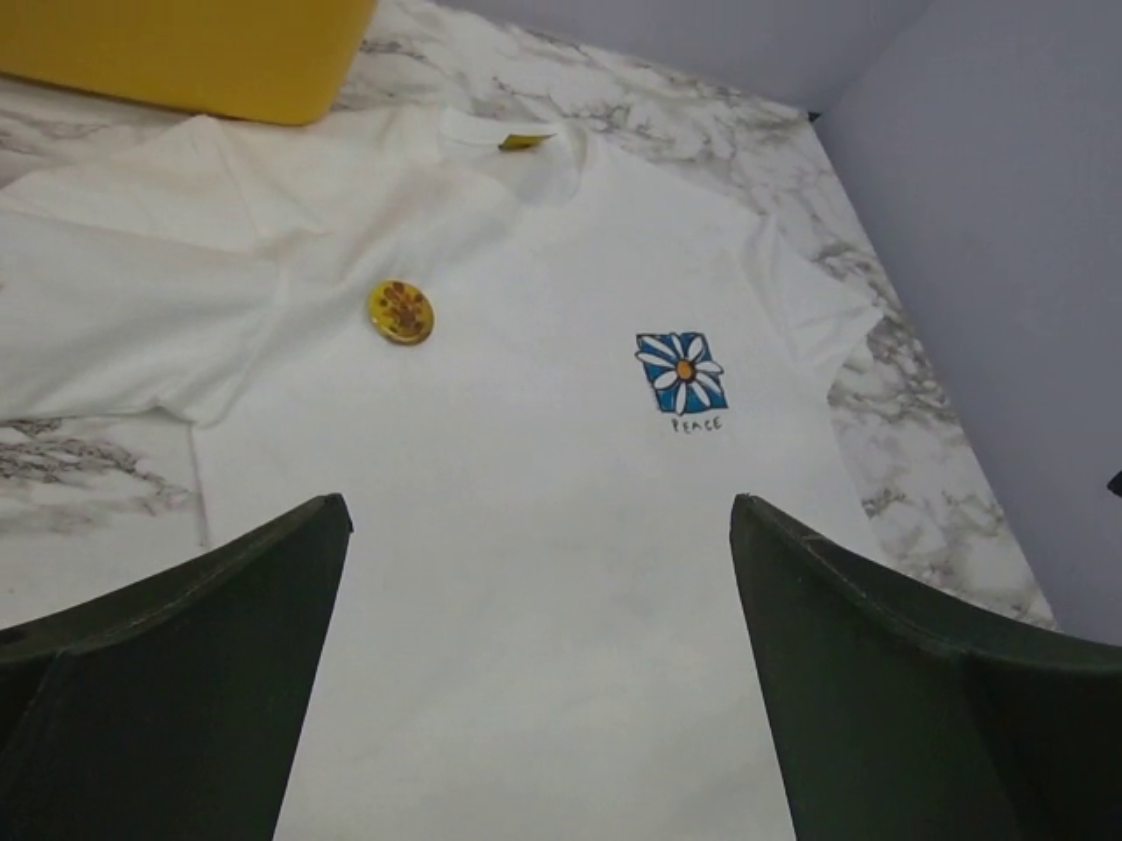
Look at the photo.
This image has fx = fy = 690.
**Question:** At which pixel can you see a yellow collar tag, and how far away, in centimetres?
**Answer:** (x=521, y=142), 55.6 cm

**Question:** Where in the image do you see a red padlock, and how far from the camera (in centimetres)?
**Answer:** The camera can't see the red padlock from here.

